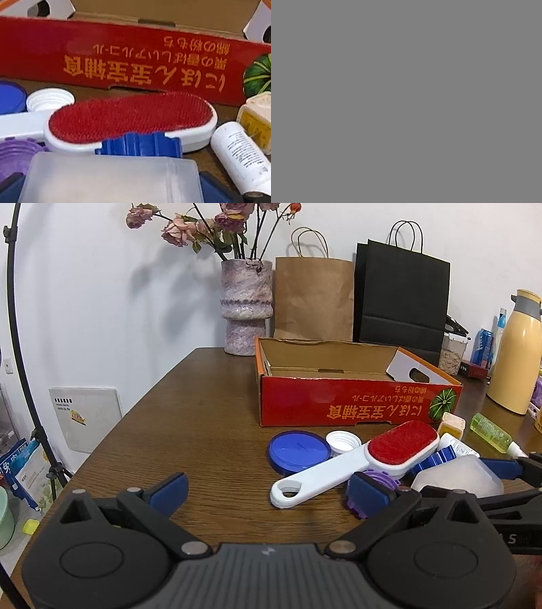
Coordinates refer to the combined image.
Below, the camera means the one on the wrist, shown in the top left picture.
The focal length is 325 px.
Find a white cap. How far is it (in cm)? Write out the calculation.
Pixel: (50, 99)
Opposite edges: (26, 100), (74, 97)
Size in pixels = √((74 − 26)² + (100 − 97)²) = 48 px
Physical size ≈ 4.1 cm
Distance from the camera = focal length × physical size / size in pixels = 325 × 4.1 / 48 = 27.8 cm
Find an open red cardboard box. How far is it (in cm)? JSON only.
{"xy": [146, 61], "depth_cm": 29.4}
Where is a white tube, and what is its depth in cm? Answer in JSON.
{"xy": [246, 157], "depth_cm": 20.2}
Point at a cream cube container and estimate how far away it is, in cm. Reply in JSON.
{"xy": [270, 120], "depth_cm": 23.0}
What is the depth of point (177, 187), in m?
0.120
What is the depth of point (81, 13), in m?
0.516
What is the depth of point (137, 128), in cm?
22.3
